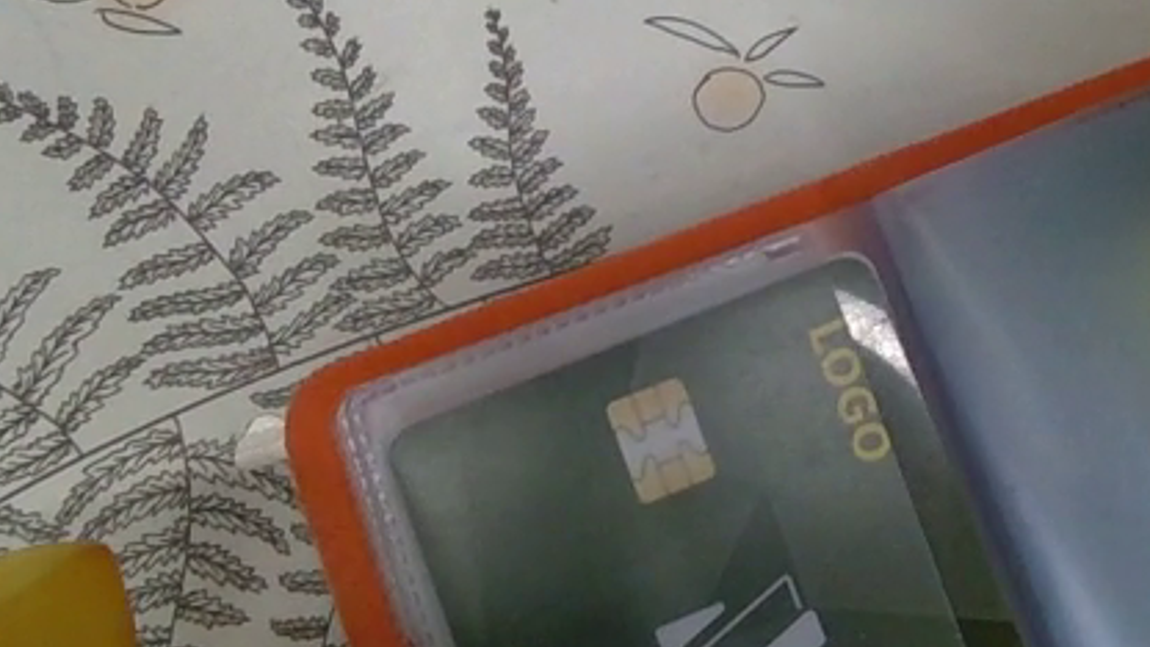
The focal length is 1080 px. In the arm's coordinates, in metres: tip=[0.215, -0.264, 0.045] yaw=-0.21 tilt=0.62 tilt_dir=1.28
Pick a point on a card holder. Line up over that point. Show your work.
Card holder: at (1132, 358)
Where the gripper would land: (652, 551)
Error right in the image: about 0.053 m
Error up in the image: about 0.019 m
Image right, in the arm's axes = (cos(yaw), sin(yaw)) = (cos(-0.21), sin(-0.21)) = (0.978, -0.208)
Image up, in the arm's axes = (-sin(yaw), cos(yaw)) = (0.208, 0.978)
Move = error right * image right + error up * image up = 0.053 * (0.978, -0.208) + 0.019 * (0.208, 0.978) = (0.056, 0.008) m
Goal = tip + move = (0.215, -0.264) + (0.056, 0.008) = (0.271, -0.256) m
Length of the move = sqrt(0.056^2 + 0.008^2) = 0.057 m
Lined up before moving (within 0.02 m)? 0.057 >= 0.02, so no
